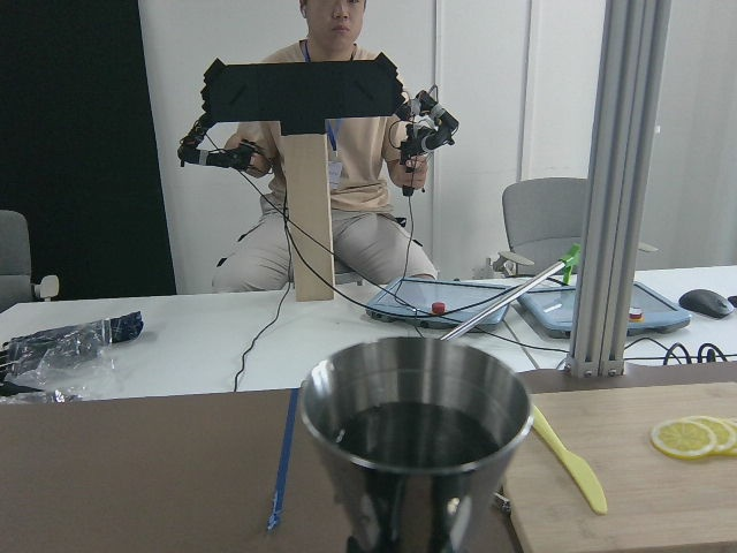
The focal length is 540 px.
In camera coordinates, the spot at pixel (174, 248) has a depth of 2.55 metres.
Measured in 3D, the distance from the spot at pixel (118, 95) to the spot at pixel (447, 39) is 1.45 metres.
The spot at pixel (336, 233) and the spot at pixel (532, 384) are 1.08 metres apart.
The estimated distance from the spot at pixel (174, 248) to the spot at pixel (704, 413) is 2.37 metres.
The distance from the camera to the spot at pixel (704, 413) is 0.59 metres.
